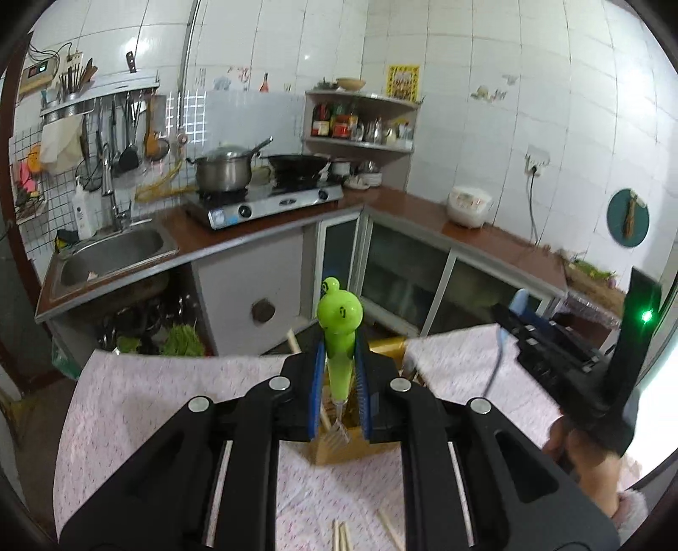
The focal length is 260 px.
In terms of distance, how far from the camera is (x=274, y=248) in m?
1.13

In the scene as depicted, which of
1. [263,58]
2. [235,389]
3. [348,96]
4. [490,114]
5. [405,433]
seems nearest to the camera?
[405,433]

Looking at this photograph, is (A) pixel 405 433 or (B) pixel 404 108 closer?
(A) pixel 405 433

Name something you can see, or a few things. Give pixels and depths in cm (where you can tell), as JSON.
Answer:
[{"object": "yellow utensil holder", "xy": [339, 449], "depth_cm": 27.1}, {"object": "rice cooker", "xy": [470, 205], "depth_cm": 118.5}, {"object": "sink", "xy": [110, 250]}, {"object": "floral tablecloth", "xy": [170, 403], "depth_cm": 33.2}, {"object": "green frog-handled fork", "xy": [338, 335], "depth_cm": 10.8}, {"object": "pot", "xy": [225, 173], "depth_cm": 91.8}]

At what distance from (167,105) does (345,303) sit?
134.8 cm

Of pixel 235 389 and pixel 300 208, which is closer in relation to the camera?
pixel 235 389

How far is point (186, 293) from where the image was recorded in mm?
913

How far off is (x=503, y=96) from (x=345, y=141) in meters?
1.06

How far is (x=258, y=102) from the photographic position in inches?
48.37

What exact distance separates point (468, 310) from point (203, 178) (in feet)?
4.45

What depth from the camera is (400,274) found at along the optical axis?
1.42 metres

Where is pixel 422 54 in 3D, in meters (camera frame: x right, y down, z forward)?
(0.577, -1.492, 1.276)

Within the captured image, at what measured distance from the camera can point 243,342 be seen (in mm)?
1200

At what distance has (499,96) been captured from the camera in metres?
1.09

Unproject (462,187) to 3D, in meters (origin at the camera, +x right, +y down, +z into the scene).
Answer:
(0.678, -0.453, 1.271)

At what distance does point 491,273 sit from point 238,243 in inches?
40.49

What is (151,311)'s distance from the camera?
43.41 inches

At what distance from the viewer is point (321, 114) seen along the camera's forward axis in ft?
4.86
